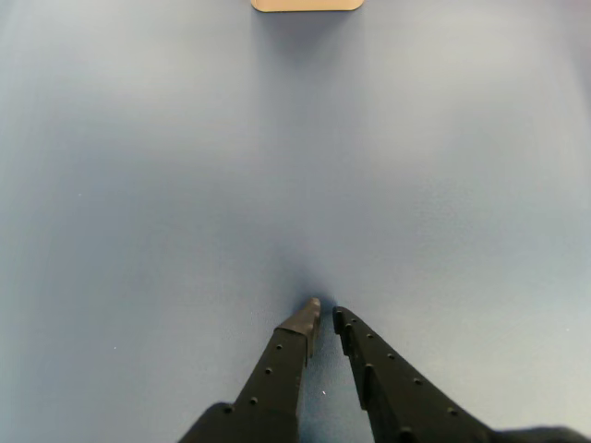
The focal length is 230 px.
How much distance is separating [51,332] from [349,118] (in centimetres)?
19.4

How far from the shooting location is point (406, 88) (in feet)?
0.377

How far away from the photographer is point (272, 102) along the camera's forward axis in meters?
0.116

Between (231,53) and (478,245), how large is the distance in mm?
160

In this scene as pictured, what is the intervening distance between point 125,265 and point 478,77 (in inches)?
8.12

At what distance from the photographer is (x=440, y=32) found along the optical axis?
11.3 centimetres

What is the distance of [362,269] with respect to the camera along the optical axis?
0.118 metres

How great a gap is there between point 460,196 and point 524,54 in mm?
79

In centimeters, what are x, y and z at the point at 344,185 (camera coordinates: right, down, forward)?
(2.9, -1.8, 11.6)

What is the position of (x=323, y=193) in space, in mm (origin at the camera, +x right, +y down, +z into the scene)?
(18, -14, 116)

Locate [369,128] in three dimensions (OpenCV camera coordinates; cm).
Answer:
(4.1, -4.7, 11.6)

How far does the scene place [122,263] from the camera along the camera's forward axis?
0.118 m

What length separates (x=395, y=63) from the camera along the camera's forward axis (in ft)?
0.373

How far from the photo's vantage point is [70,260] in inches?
4.70

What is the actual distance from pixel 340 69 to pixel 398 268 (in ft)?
0.346

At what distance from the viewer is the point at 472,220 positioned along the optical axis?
115 mm

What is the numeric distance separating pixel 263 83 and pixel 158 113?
0.186 ft

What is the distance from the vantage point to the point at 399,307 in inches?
4.64
